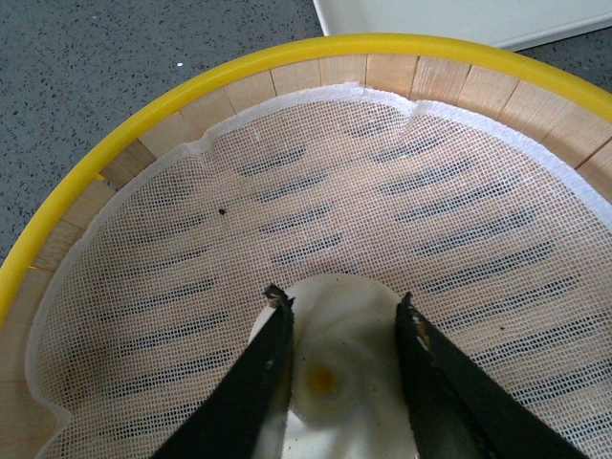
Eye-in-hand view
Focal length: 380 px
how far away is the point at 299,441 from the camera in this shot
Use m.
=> about 0.08 metres
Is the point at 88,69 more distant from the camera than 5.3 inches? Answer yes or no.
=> yes
